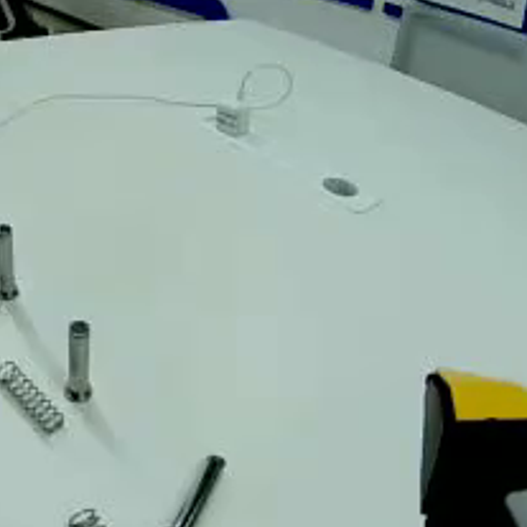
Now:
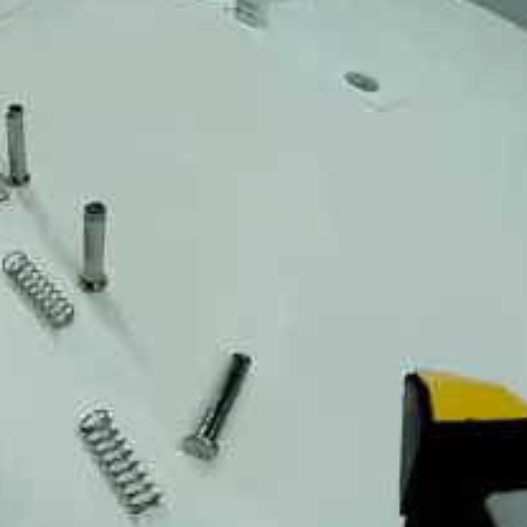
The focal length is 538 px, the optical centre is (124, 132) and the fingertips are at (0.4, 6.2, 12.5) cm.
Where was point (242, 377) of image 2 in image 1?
[216, 477]
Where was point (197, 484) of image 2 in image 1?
out of view
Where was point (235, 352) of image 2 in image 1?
[210, 454]
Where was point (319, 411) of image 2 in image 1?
[291, 504]
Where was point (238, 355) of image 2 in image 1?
[212, 457]
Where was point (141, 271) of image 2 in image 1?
[125, 383]
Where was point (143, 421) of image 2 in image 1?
[128, 518]
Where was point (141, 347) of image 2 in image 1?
[125, 452]
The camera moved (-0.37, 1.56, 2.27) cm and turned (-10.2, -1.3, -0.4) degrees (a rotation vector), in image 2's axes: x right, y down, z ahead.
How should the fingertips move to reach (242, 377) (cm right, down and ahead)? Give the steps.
Match in image 1: (216, 477)
Lens distortion: too large to triangulate
Estimated depth ≈ 24.4 cm
Right of the camera ≈ 5.9 cm
Down from the camera ≈ 12.2 cm
Offset = (right, down, depth) - fingertips = (5.9, 12.2, 24.4) - (0.4, 6.2, 12.5) = (5.5, 6.0, 11.9) cm
If I closed now, would that point be between the fingertips? no
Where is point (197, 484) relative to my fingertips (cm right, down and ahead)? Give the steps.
Match in image 1: out of view, so can't triangulate
Estimated depth ≈ 19.9 cm
Right of the camera ≈ 3.2 cm
Down from the camera ≈ 15.5 cm
Offset = (right, down, depth) - fingertips = (3.2, 15.5, 19.9) - (0.4, 6.2, 12.5) = (2.8, 9.3, 7.4) cm
If I closed now, would that point be between the fingertips? no
